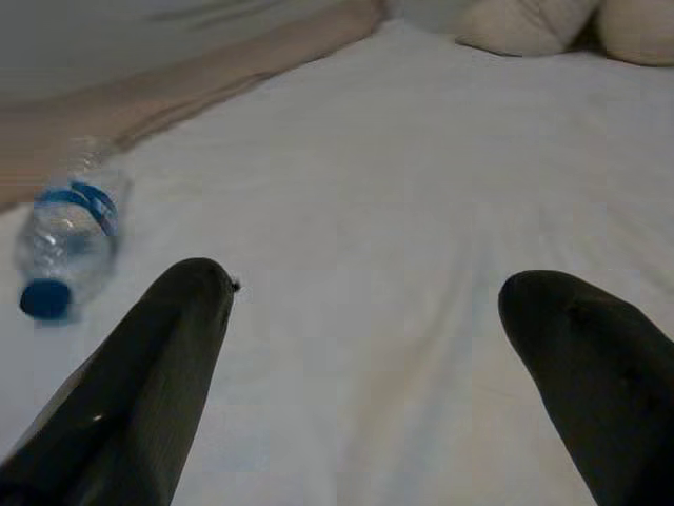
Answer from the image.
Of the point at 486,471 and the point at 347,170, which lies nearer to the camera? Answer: the point at 486,471
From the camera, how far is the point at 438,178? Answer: around 49.6 centimetres
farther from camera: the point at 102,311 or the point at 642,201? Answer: the point at 642,201
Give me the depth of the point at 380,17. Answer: around 114.7 centimetres
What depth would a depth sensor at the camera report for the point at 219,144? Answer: around 55.0 centimetres
